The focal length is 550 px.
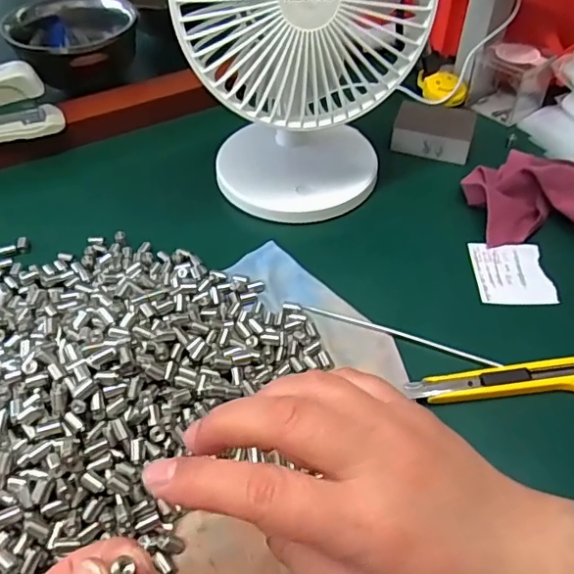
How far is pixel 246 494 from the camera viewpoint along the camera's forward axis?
0.18m

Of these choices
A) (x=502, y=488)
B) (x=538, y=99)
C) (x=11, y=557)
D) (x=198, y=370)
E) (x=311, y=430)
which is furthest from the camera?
(x=538, y=99)

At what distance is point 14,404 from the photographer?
11.59 inches

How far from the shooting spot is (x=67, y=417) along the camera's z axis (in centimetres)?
28.7

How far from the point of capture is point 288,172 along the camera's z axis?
18.17 inches

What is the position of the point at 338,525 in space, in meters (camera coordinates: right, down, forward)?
(0.017, 0.077, 0.179)

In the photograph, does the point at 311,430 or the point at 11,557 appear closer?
the point at 311,430

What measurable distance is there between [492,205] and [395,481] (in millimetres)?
288

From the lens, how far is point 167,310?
34.3 centimetres

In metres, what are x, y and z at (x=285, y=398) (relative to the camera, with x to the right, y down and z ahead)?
(0.000, 0.040, 0.199)

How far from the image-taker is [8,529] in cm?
26.2

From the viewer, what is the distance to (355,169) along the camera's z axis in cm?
46.1

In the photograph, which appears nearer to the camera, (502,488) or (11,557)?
(502,488)

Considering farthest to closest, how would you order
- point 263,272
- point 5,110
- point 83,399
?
1. point 5,110
2. point 263,272
3. point 83,399

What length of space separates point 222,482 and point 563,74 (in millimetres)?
517

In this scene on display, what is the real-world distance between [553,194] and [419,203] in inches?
4.51

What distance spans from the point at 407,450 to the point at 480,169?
0.33 metres

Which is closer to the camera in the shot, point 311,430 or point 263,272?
point 311,430

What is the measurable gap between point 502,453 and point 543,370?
5.6 cm

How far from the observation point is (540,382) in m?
0.33

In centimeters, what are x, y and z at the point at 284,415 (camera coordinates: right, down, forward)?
(-0.1, 4.5, 19.4)

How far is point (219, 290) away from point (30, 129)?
241mm

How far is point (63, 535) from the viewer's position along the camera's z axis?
265mm
